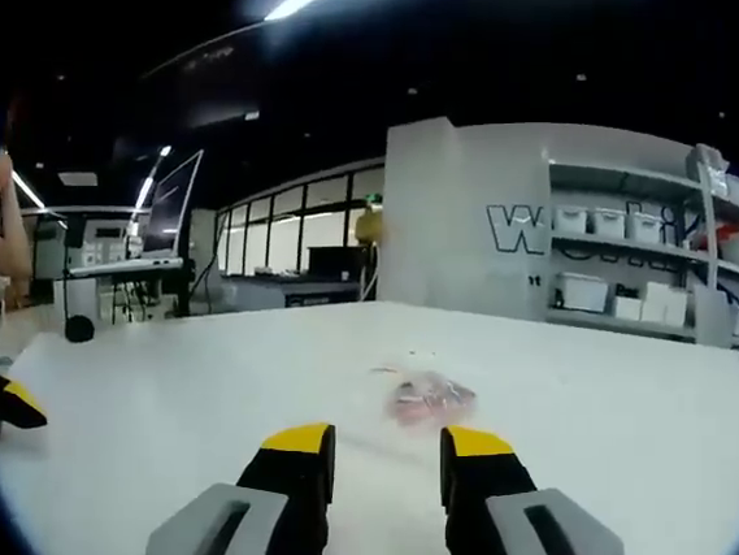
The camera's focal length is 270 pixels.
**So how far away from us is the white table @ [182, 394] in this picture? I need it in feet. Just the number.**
0.7

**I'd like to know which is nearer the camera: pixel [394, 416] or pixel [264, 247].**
pixel [394, 416]

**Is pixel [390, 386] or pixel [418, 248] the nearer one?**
pixel [390, 386]

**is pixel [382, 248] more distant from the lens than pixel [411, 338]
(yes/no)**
Yes

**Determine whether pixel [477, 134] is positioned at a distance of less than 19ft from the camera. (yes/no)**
Yes

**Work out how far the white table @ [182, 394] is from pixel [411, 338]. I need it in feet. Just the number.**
1.4

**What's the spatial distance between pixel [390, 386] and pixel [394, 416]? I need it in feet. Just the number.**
0.2

